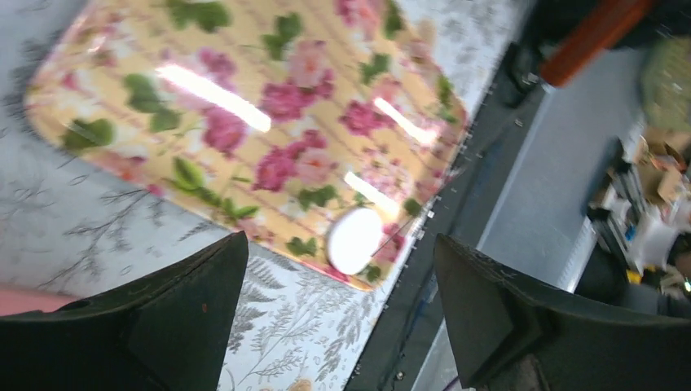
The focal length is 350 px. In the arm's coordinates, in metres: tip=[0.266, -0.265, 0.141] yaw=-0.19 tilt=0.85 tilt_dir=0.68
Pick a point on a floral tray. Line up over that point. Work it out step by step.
Floral tray: pixel (270, 109)
Spot straight below the gripper: (237, 188)
Error right in the image ≈ 0.027 m
Error up in the image ≈ 0.054 m
Image right, in the arm's axes = (cos(yaw), sin(yaw)) = (cos(-0.19), sin(-0.19)) = (0.982, -0.189)
Image up, in the arm's axes = (-sin(yaw), cos(yaw)) = (0.189, 0.982)
Move = error right · image right + error up · image up = 0.027 · (0.982, -0.189) + 0.054 · (0.189, 0.982) = (0.037, 0.048) m
New position = tip + move = (0.266, -0.265) + (0.037, 0.048) = (0.303, -0.217) m
Distance to move = √(0.037² + 0.048²) = 0.061 m
Already lined up (within 0.02 m)? 0.061 ≥ 0.02, so no
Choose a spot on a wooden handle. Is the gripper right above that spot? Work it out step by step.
Wooden handle: pixel (600, 37)
Spot straight below the gripper: (237, 188)
Error right in the image ≈ 0.093 m
Error up in the image ≈ 0.084 m
Image right, in the arm's axes = (cos(yaw), sin(yaw)) = (cos(-0.19), sin(-0.19)) = (0.982, -0.189)
Image up, in the arm's axes = (-sin(yaw), cos(yaw)) = (0.189, 0.982)
Move = error right · image right + error up · image up = 0.093 · (0.982, -0.189) + 0.084 · (0.189, 0.982) = (0.107, 0.065) m
New position = tip + move = (0.266, -0.265) + (0.107, 0.065) = (0.373, -0.200) m
Distance to move = √(0.107² + 0.065²) = 0.125 m
Lined up (within 0.02 m)? 0.125 ≥ 0.02, so no
